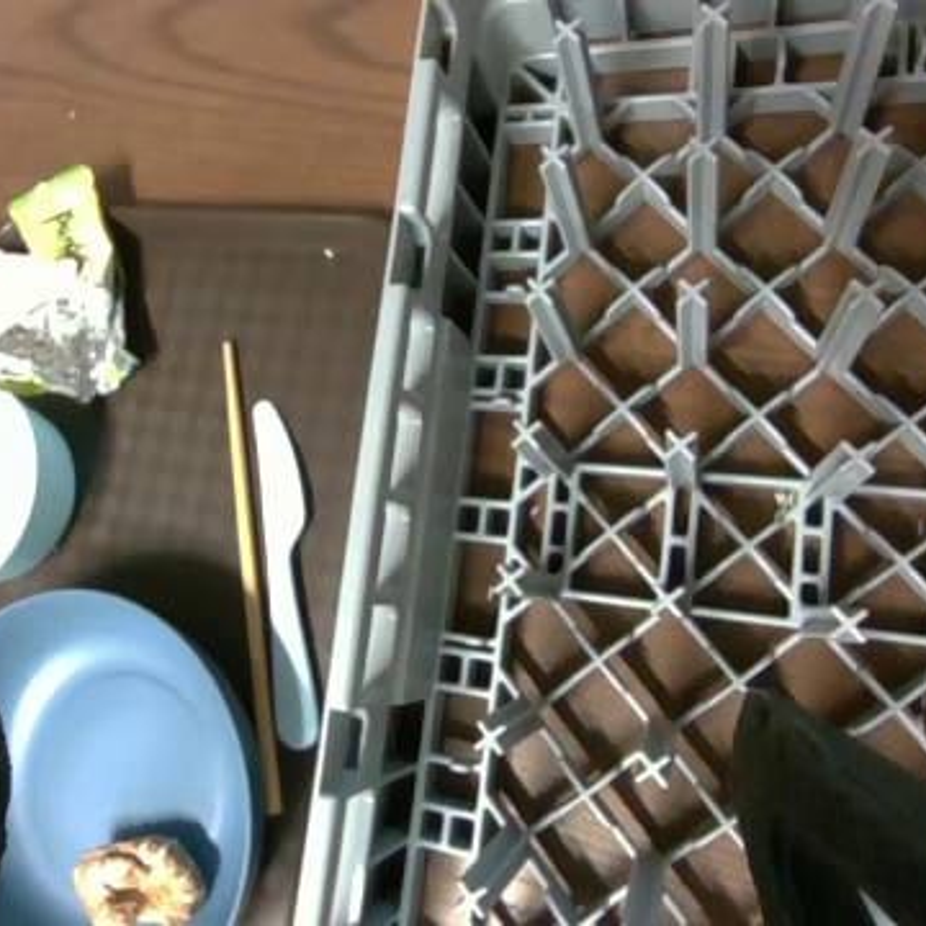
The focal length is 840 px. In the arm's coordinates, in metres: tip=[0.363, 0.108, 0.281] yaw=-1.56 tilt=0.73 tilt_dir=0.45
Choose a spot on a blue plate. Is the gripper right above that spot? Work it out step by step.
Blue plate: pixel (129, 736)
Spot straight below the gripper: (614, 678)
Gap right in the picture ~ -0.244 m
Gap up in the picture ~ -0.034 m
Picture right, in the arm's axes = (cos(yaw), sin(yaw)) = (cos(-1.56), sin(-1.56)) = (0.011, -1.000)
Picture up, in the arm's axes = (-sin(yaw), cos(yaw)) = (1.000, 0.011)
Move = gap right * picture right + gap up * picture up = -0.244 * (0.011, -1.000) + (-0.034) * (1.000, 0.011) = (-0.037, 0.244) m
Target = tip + move = (0.363, 0.108) + (-0.037, 0.244) = (0.326, 0.352) m
Length of the move = sqrt((-0.037)**2 + 0.244**2) = 0.247 m
Lined up (within 0.02 m)? 0.247 >= 0.02, so no
